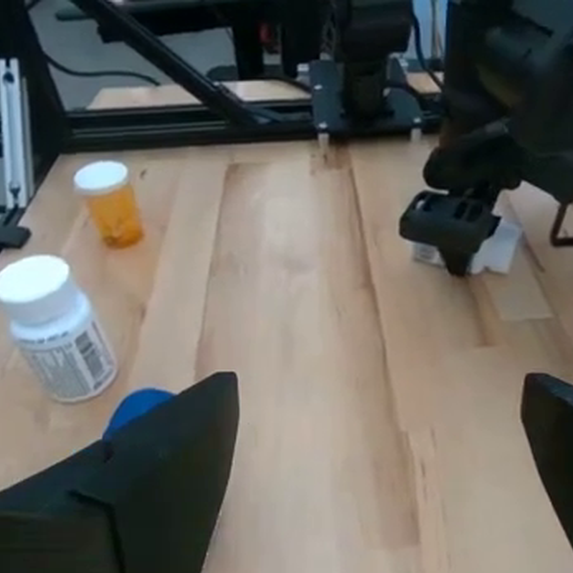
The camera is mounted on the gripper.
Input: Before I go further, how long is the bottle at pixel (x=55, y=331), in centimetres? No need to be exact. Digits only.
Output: 10
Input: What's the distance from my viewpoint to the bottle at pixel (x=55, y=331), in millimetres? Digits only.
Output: 320
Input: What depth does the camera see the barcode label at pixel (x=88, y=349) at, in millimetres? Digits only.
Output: 343
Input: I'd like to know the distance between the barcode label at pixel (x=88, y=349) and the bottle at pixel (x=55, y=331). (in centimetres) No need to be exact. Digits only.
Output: 3
